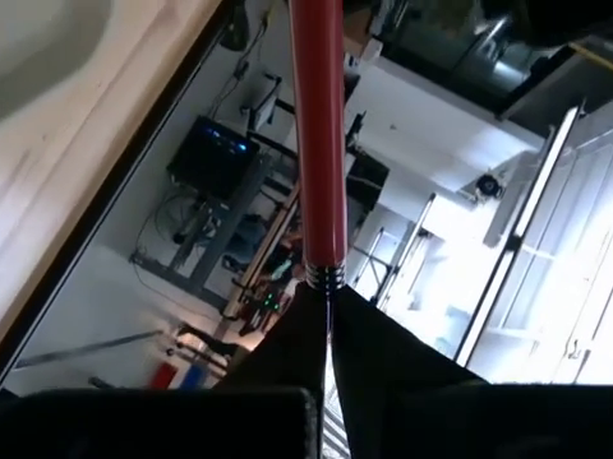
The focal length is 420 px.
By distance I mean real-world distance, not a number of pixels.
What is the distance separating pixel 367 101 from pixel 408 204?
1.397m

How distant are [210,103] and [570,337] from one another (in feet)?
10.792

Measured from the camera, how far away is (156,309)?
4020mm

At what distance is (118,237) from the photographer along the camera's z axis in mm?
2554

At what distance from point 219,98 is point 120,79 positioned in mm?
2859

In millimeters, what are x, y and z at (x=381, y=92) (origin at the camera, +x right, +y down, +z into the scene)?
(908, -1677, 5127)

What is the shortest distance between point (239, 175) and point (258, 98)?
1471 millimetres

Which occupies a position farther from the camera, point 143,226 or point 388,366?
point 143,226

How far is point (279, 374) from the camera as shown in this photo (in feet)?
0.200

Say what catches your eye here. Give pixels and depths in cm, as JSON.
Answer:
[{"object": "handle", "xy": [314, 140], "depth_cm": 9.1}]

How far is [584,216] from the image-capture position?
12.503 feet

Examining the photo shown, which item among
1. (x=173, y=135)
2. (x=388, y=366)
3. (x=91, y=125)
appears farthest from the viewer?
(x=173, y=135)

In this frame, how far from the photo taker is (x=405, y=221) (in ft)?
17.203

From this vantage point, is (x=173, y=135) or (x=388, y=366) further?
(x=173, y=135)

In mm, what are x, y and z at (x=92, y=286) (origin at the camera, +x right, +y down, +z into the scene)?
(-1355, 360, 2569)

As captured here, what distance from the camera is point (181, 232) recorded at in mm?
3279

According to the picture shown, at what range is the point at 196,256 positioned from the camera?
3.279 meters

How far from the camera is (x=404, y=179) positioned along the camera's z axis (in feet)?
17.864
